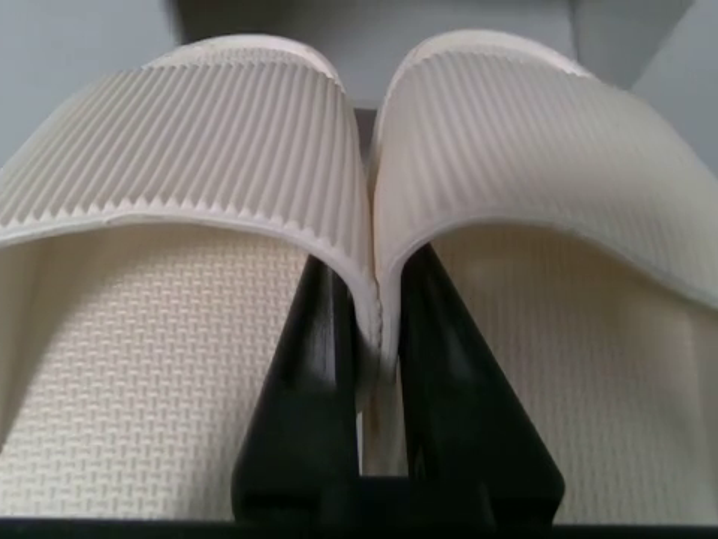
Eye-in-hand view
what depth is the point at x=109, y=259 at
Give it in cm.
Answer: It's roughly 12.1 cm from the lens.
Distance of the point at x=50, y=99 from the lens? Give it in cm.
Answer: It's about 29.9 cm away.
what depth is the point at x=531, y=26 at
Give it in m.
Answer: 0.392 m from the camera.
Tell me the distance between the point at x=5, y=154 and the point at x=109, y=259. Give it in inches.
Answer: About 12.7 in.
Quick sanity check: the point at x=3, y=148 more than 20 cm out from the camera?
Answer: Yes
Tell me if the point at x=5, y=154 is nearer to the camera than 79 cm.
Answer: Yes
